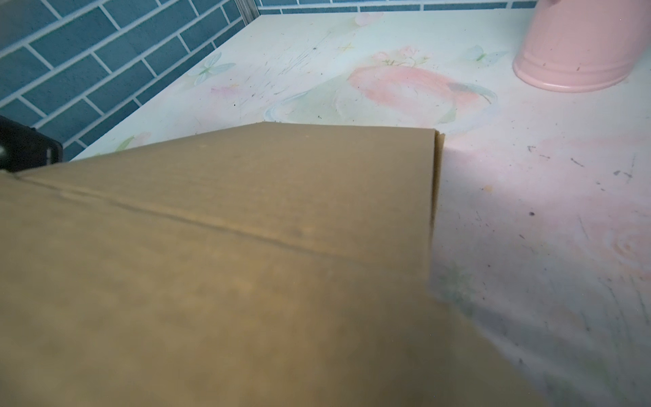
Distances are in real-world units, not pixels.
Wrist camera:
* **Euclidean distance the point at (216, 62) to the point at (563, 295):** 0.611 metres
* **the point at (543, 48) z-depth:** 0.213 metres
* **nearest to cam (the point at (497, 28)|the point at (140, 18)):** the point at (497, 28)
